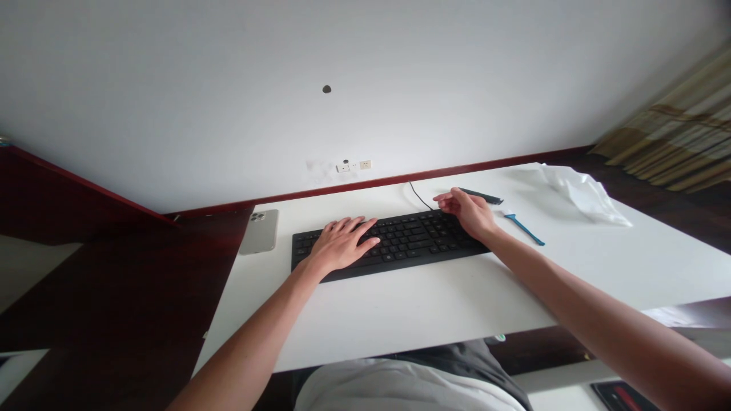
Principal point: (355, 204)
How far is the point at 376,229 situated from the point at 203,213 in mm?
2011

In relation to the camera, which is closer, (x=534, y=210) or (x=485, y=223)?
(x=485, y=223)

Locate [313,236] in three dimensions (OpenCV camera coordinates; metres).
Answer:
(-0.097, 0.097, 0.405)

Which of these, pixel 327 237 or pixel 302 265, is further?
pixel 327 237

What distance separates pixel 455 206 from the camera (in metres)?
0.389

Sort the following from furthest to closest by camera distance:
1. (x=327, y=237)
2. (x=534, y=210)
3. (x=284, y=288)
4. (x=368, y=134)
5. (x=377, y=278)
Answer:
(x=368, y=134), (x=534, y=210), (x=327, y=237), (x=377, y=278), (x=284, y=288)

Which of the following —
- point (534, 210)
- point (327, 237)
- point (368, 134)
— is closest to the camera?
point (327, 237)

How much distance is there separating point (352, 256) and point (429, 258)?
0.149 metres

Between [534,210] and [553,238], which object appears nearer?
[553,238]

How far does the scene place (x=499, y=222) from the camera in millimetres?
399

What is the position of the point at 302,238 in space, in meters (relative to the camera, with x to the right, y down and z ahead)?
(-0.123, 0.102, 0.406)

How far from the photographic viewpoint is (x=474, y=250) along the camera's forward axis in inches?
13.58

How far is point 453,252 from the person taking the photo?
34.6 cm

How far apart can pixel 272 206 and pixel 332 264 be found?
33.0cm

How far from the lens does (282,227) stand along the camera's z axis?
453mm

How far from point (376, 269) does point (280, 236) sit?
0.250 m

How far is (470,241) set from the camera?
0.359m

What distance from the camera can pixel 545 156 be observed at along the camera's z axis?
126.7 cm

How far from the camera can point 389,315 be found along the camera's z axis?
0.976ft

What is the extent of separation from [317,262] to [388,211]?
9.28 inches

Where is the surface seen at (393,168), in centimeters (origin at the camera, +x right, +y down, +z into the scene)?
(28.9, -36.4, 135.7)

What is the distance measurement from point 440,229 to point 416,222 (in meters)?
0.050

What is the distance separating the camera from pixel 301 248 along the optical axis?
387 mm
